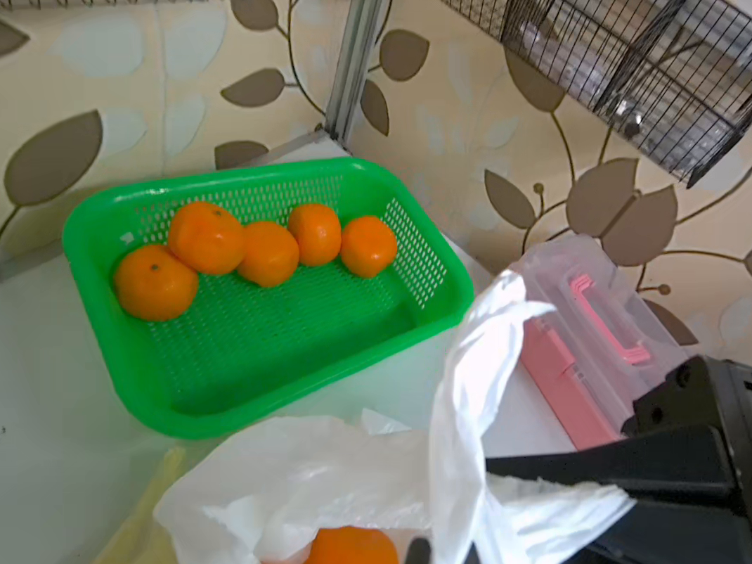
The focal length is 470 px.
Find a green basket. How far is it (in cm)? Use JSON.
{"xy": [280, 343], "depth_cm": 53.9}
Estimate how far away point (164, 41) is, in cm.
49.6
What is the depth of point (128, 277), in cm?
46.5
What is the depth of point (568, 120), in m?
0.650
